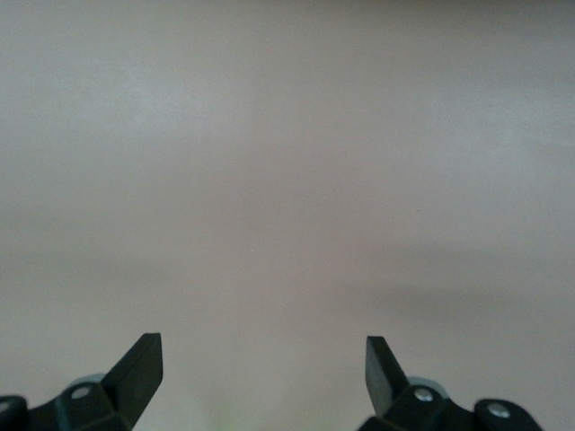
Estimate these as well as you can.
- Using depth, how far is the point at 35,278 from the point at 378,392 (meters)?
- Approximately 0.702 m.
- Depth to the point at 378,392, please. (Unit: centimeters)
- Approximately 13.0 cm.
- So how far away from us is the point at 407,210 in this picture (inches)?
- Approximately 22.9 in.
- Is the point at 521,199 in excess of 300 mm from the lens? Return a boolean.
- True
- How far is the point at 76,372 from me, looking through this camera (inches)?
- Approximately 25.8 in.
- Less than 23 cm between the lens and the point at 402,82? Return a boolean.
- False
